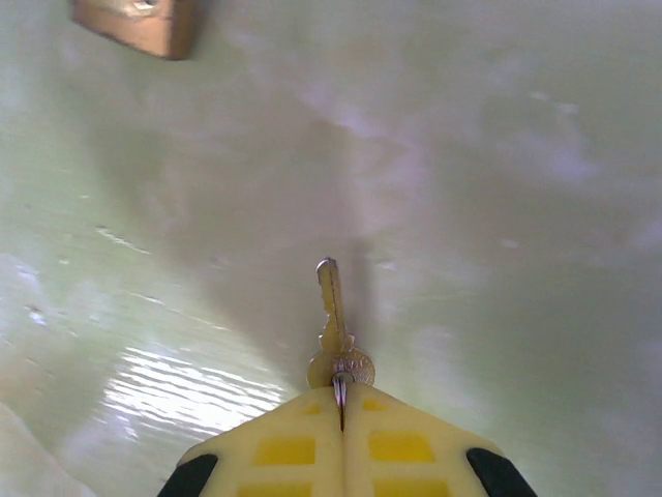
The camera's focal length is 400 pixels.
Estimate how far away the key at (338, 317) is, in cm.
9.6
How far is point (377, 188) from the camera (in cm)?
9.9
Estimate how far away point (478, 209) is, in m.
0.095
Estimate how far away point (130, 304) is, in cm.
10.6
